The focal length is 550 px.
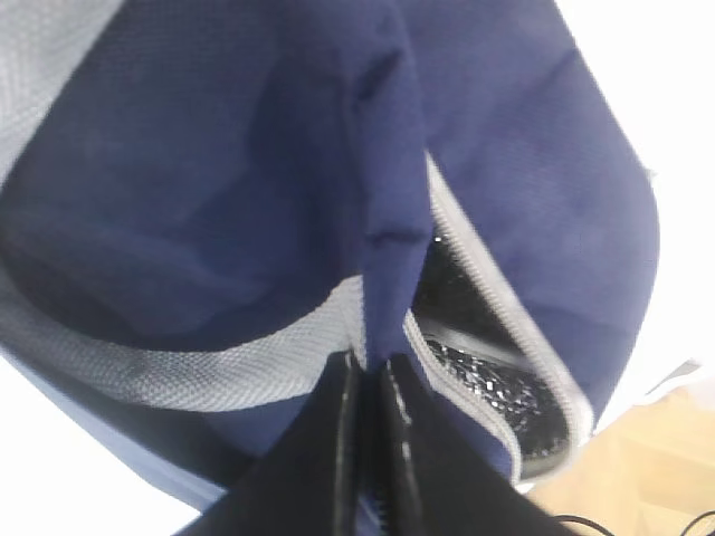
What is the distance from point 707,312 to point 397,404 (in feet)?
1.285

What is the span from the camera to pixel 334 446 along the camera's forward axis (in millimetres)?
81

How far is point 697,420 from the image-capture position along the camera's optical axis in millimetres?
1377

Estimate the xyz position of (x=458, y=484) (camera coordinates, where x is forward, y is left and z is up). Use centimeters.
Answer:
(7.1, -1.3, -3.0)

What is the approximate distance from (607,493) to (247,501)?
4.692 feet

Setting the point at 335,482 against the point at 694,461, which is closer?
the point at 335,482

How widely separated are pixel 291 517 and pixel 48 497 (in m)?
0.248

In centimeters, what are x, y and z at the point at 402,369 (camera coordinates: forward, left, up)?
(10.7, -0.9, -2.3)

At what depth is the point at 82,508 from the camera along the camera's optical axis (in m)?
0.259

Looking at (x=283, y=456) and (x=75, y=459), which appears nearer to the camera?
(x=283, y=456)

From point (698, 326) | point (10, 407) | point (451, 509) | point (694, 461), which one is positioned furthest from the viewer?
point (694, 461)

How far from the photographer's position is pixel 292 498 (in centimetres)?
6.8

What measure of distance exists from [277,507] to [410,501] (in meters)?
0.017

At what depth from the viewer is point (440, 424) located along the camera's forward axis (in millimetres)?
87

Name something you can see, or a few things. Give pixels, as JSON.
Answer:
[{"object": "bag", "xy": [225, 168]}]

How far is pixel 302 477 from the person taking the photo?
7.3 centimetres

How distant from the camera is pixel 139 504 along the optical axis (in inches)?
10.53

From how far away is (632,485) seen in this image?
1.294 m
